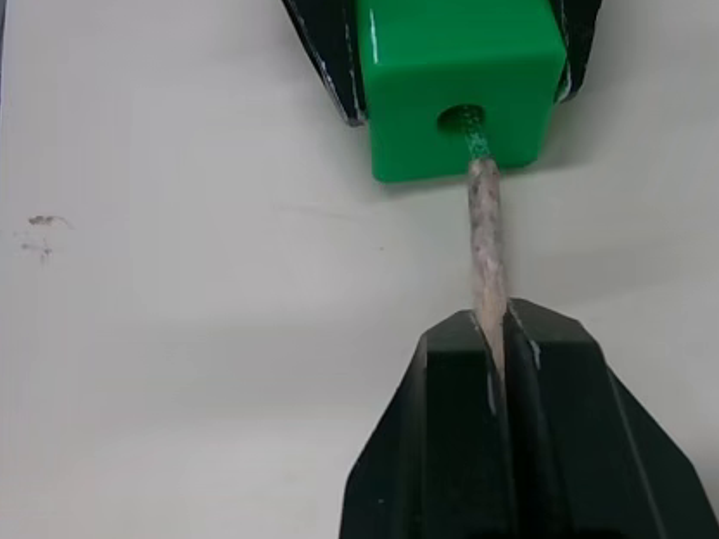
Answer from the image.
1. If I'm looking through this camera, how far away is the darker green block @ (453, 42), in centimetres? Tell me briefly.
Close to 9.5 centimeters.
2. Identify the one closer to the camera: the spot at pixel (533, 427) or the spot at pixel (668, 194). Tell me briefly.
Going with the spot at pixel (533, 427).
3. Where along the depth axis is the spot at pixel (215, 448), counting from the camera, in centimetres? Tell me briefly.
10.3 centimeters.
4. Roughly how far is the spot at pixel (12, 538) from the darker green block @ (453, 42) in the actual scene, in centimetres? Tell me briefly.
It's about 9.6 centimeters.
